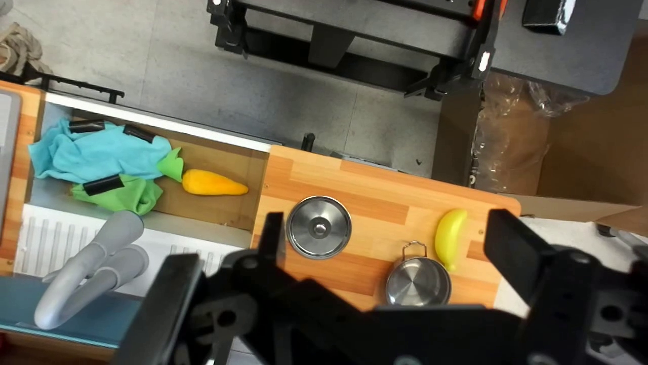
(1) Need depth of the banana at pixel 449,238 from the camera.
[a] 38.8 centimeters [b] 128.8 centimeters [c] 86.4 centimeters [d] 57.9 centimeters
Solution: d
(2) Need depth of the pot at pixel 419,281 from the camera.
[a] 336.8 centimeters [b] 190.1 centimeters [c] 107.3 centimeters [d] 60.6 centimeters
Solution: d
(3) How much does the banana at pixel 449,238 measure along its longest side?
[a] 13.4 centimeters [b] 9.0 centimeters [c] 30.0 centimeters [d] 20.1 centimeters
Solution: b
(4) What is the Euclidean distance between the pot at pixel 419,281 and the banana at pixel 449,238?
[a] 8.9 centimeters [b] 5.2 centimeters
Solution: a
